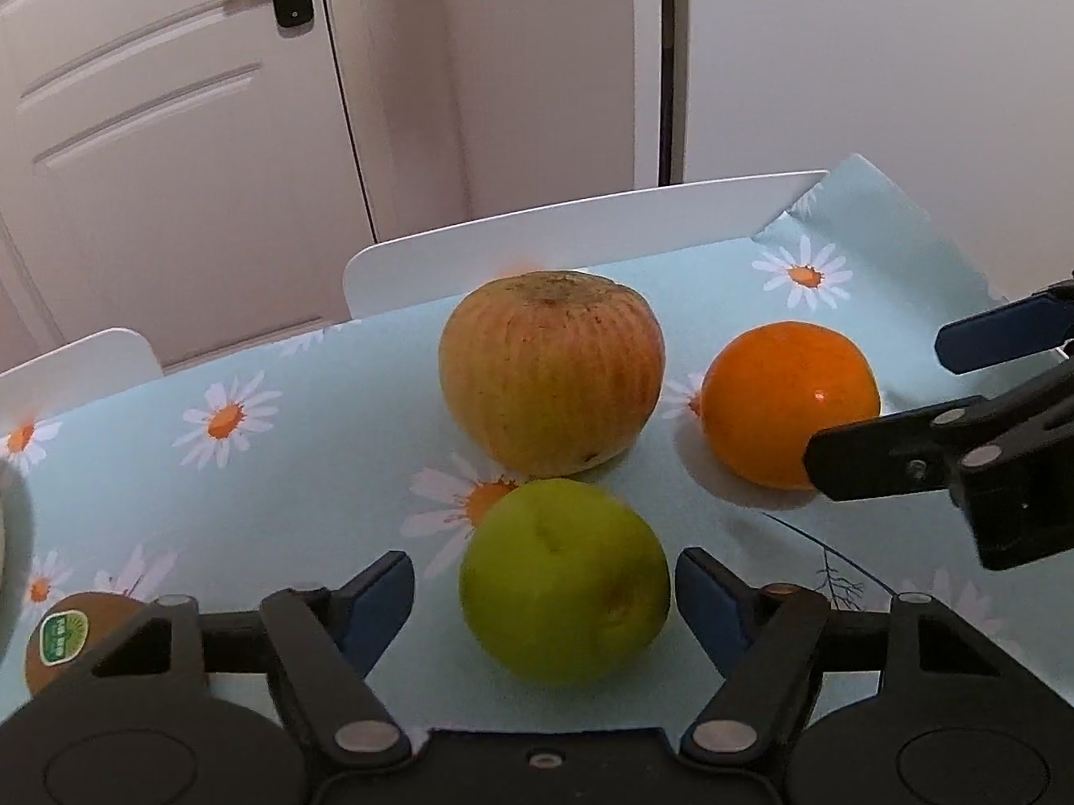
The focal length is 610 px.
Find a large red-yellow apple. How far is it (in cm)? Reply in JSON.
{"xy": [550, 371], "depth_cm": 16.7}
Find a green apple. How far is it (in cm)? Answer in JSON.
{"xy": [564, 580], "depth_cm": 12.9}
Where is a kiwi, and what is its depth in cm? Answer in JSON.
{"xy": [71, 632], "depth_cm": 12.9}
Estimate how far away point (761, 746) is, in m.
0.057
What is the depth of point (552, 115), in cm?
48.2
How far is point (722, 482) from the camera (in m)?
0.203
